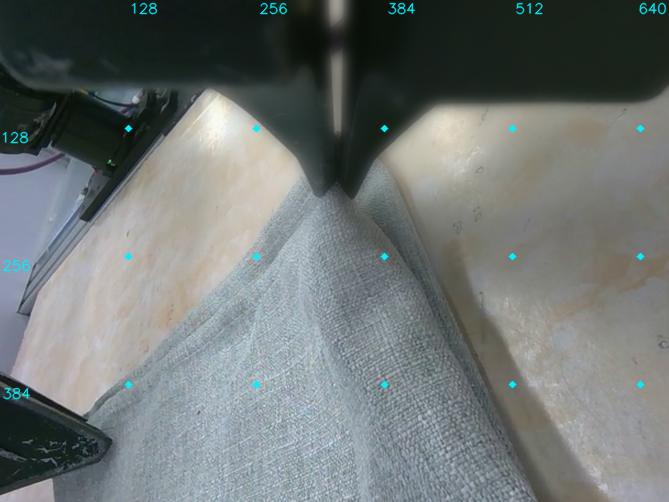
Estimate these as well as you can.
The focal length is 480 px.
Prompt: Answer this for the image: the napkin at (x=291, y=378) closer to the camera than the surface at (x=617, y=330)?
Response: no

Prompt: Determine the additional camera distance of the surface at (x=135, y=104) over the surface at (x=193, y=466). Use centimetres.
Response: 30.5 centimeters

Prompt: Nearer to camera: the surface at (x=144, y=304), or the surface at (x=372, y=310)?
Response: the surface at (x=372, y=310)

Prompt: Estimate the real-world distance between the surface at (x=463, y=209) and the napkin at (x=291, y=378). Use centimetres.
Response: 8.1 centimeters

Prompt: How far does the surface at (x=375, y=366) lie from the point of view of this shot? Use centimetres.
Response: 12.8 centimeters

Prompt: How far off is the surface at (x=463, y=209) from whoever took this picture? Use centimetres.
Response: 14.2 centimeters

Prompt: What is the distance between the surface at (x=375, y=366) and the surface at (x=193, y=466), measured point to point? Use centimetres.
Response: 10.4 centimeters

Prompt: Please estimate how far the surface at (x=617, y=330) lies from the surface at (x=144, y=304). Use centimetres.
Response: 27.9 centimeters

